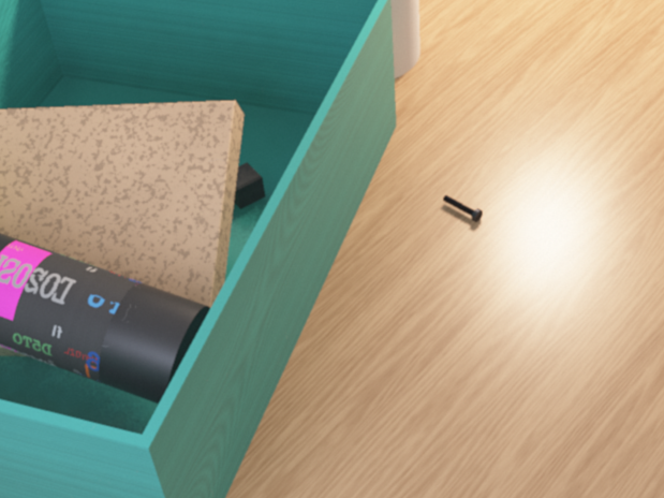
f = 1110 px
Input: How far is pixel [593, 354] from me, looking through this camera?
1) 696 mm
2) 1369 mm
3) 2691 mm
Output: 1
Input: Could you estimate how far the bolt at [465, 208] is from the camera?
1) 1271 mm
2) 303 mm
3) 789 mm
4) 489 mm
Output: 3
Input: Camera distance of the block at [248, 186]?
1) 416 mm
2) 800 mm
Output: 2
Input: Judging from the image, how far is the bolt at [465, 208] from pixel [69, 354]?
1) 203 mm
2) 315 mm
Output: 2
Input: Find the distance between pixel [90, 56] and the camera.
1) 483 mm
2) 918 mm
3) 254 mm
4) 134 mm
Output: 2
Input: Estimate the real-world distance between pixel [415, 273] and the block at [248, 186].
1) 302 mm
2) 140 mm
3) 655 mm
4) 1418 mm
Output: 2
Input: the depth at pixel [623, 362]?
1) 1086 mm
2) 438 mm
3) 1709 mm
4) 690 mm
Output: 4
Input: Next, the distance between pixel [623, 362] and pixel [304, 253].
1) 211 mm
2) 368 mm
3) 639 mm
Output: 1
